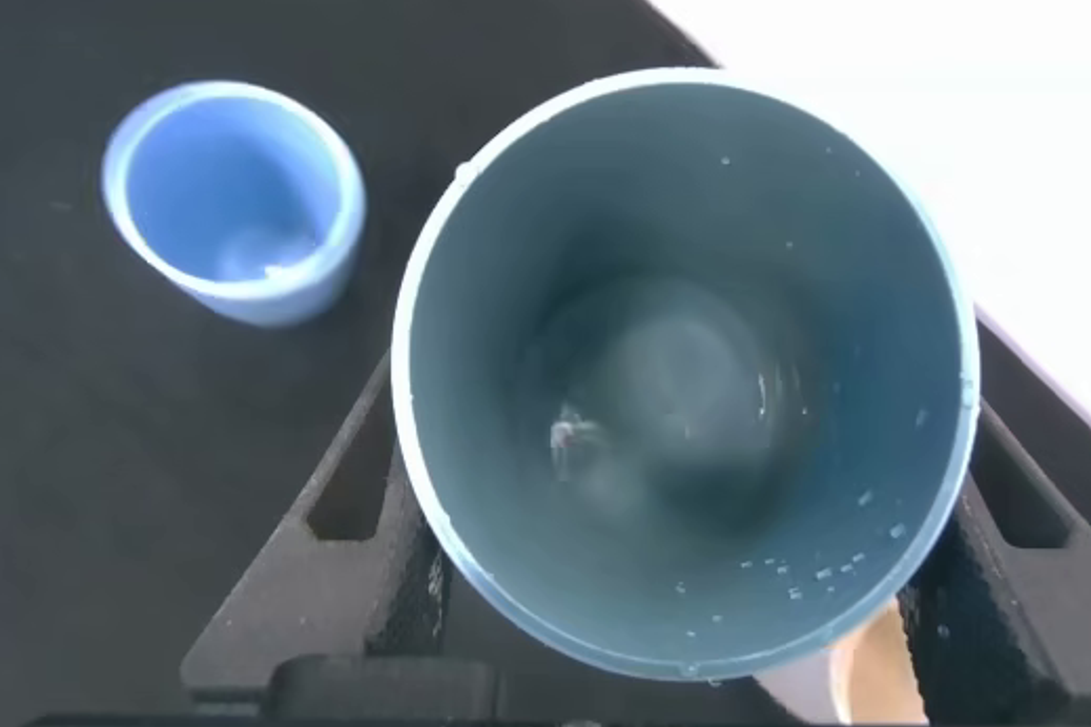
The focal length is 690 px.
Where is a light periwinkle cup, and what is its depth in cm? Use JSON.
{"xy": [232, 175], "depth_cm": 28.0}
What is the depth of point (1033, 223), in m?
0.428
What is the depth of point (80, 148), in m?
0.312
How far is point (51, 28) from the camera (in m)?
0.316
